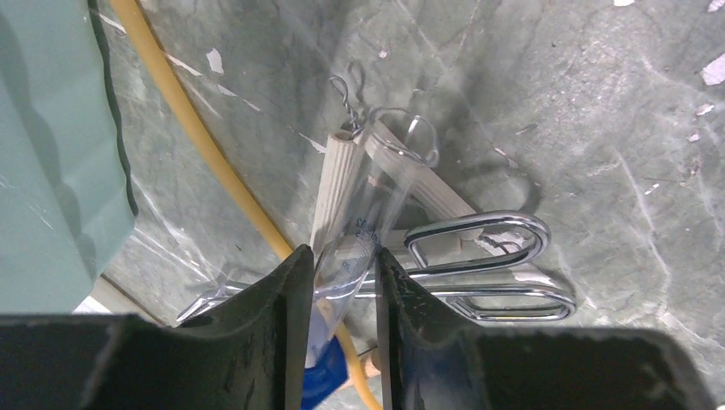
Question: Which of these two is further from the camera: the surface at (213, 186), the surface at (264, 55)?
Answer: surface at (213, 186)

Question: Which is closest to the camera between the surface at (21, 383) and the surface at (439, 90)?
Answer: surface at (21, 383)

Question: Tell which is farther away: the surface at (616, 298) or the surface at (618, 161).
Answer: surface at (616, 298)

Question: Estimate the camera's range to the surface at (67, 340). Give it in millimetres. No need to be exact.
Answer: 33

